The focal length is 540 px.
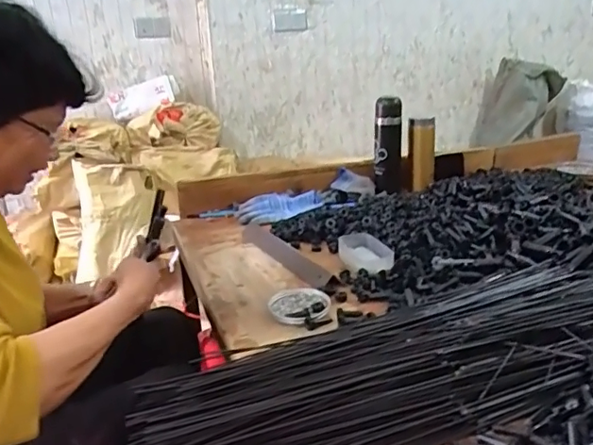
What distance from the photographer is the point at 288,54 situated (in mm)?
2573

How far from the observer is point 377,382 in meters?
0.559

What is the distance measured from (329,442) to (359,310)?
0.927ft

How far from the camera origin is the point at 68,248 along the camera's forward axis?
225.5 centimetres

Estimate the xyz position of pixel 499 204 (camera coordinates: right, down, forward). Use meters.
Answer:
(0.394, -0.036, 1.058)

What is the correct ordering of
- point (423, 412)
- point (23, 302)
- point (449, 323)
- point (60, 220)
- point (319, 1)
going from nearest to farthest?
point (423, 412)
point (449, 323)
point (23, 302)
point (60, 220)
point (319, 1)

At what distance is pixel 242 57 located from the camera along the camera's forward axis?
99.21 inches

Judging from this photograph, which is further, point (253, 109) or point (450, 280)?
point (253, 109)

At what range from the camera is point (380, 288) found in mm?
825

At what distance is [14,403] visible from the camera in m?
0.531

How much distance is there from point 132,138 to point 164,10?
30.07 inches

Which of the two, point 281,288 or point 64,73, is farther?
point 281,288

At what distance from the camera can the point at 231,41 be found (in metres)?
2.488

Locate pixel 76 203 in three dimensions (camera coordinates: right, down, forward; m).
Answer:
(-0.902, -0.079, 2.225)

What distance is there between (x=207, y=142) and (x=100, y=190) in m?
0.529

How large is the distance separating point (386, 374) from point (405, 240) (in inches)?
15.48

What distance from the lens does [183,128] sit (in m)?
2.204

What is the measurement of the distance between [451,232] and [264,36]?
1.780m

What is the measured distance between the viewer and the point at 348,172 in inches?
49.29

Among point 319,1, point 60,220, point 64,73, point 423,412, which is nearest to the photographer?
point 423,412

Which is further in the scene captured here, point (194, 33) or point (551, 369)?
point (194, 33)

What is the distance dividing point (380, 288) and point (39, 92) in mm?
562

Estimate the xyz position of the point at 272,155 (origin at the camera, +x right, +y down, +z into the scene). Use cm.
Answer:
(-11.7, -32.7, 263.6)
